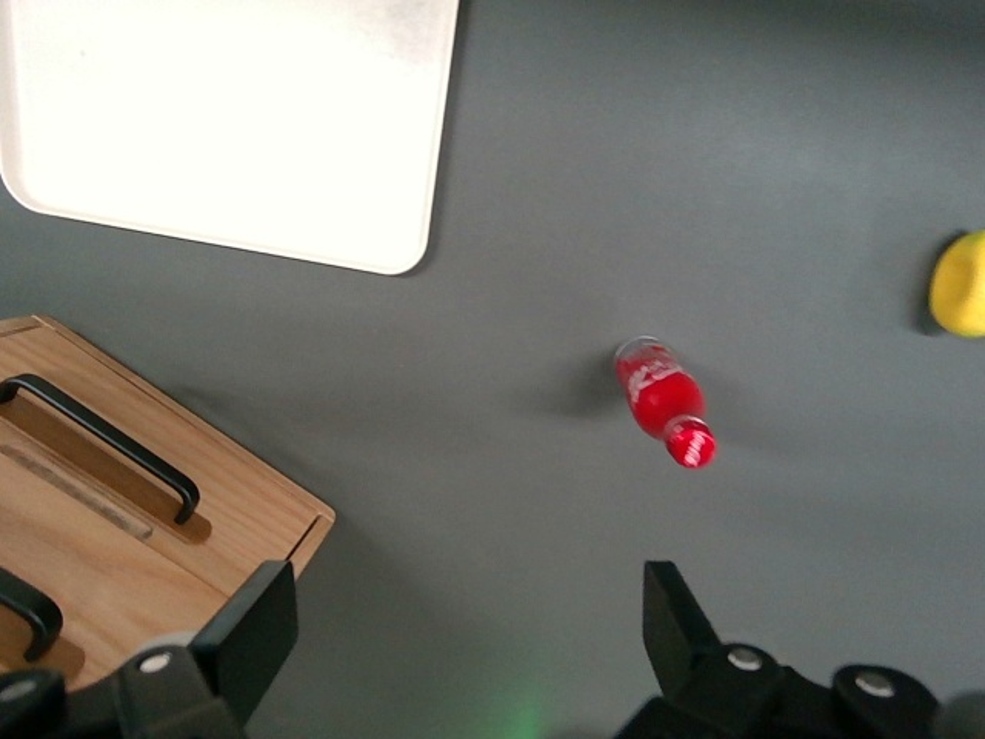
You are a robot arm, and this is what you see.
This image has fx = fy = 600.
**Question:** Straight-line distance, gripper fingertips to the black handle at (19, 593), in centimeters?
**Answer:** approx. 30.0 centimeters

